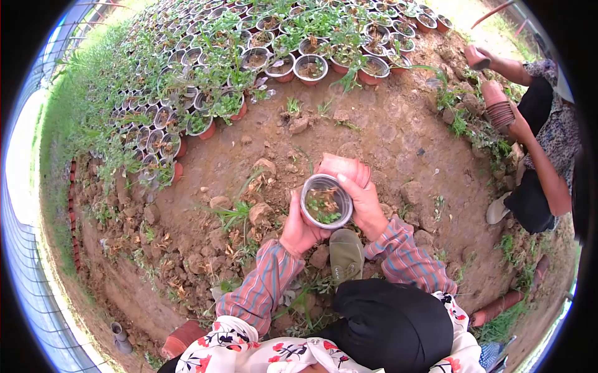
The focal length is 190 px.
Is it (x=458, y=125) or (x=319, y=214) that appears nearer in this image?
(x=319, y=214)

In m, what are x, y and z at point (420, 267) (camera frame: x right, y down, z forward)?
(0.227, 0.127, 0.275)

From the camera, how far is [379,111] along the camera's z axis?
0.518 meters

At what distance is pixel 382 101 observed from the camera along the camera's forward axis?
1.689 feet

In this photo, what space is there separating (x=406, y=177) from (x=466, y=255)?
39.9cm

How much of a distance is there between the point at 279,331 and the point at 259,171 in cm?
54.8

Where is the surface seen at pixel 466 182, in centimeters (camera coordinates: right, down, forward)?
(62.3, -5.7, 48.4)

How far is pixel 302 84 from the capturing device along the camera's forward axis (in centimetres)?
54.1

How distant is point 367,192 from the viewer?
33.1 centimetres

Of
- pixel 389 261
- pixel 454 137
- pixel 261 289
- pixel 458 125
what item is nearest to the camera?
pixel 389 261

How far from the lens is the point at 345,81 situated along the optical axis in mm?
398

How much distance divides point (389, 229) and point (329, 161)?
169 millimetres

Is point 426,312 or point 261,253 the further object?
point 261,253

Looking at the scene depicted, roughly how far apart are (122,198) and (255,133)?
672 millimetres

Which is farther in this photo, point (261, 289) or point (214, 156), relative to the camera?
point (214, 156)

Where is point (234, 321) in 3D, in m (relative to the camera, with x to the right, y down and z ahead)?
(-0.108, 0.219, 0.273)

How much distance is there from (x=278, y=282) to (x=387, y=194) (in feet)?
1.321

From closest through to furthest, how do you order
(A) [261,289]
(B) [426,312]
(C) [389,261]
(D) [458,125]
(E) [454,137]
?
1. (B) [426,312]
2. (C) [389,261]
3. (A) [261,289]
4. (D) [458,125]
5. (E) [454,137]

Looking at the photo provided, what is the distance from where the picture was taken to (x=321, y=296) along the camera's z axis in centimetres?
52.7

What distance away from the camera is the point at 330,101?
0.531 m

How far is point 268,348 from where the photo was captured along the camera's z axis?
0.219 meters

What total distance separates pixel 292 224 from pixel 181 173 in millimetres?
485

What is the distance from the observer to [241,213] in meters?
0.507
